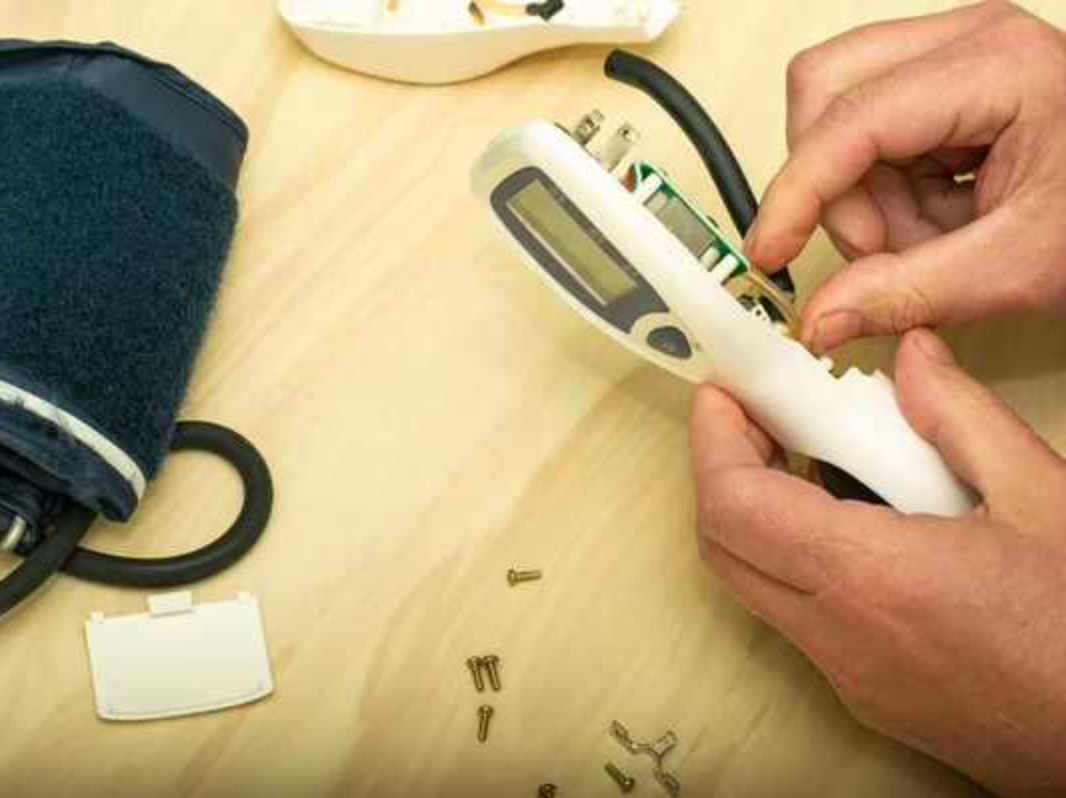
1. Give the true size of the blood pressure monitor at 697,305 along its longest axis.
18.6 centimetres
2. what length is the white plastic lid at 179,659
5.7 centimetres
3. What's the distance to the blood pressure monitor at 697,305 from the camera position?
59.6 centimetres
